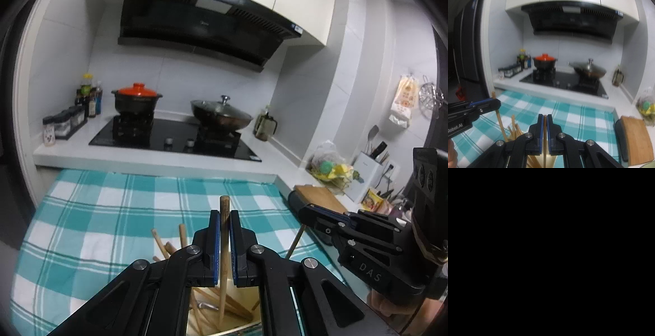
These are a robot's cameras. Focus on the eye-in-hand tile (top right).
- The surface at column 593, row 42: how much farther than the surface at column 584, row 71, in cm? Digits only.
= 22.3
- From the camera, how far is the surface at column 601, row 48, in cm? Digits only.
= 90.2
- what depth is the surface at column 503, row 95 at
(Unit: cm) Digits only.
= 65.4
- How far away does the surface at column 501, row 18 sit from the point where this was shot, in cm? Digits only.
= 64.3
